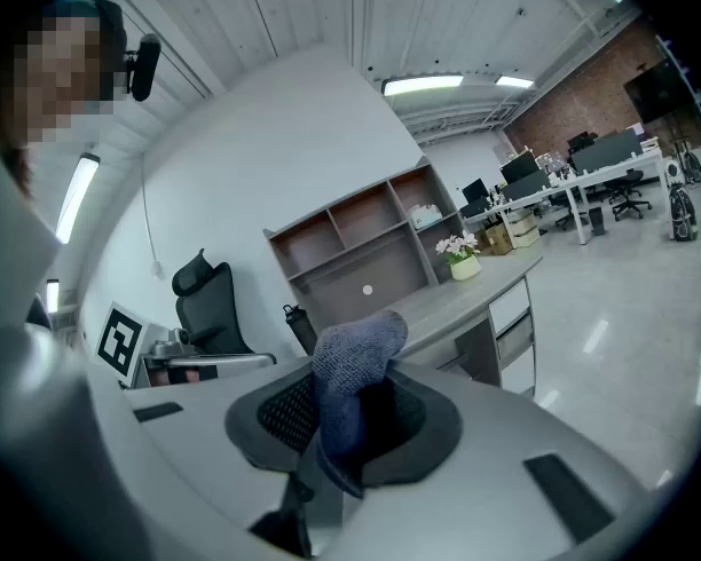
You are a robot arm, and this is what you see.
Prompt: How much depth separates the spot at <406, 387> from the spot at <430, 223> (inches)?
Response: Approx. 25.5 in.

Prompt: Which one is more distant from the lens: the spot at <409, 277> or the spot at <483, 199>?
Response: The spot at <483, 199>.

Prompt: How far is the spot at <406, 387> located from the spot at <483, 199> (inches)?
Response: Approx. 138.6 in.

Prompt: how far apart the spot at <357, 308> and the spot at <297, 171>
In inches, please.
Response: Approx. 31.9 in.

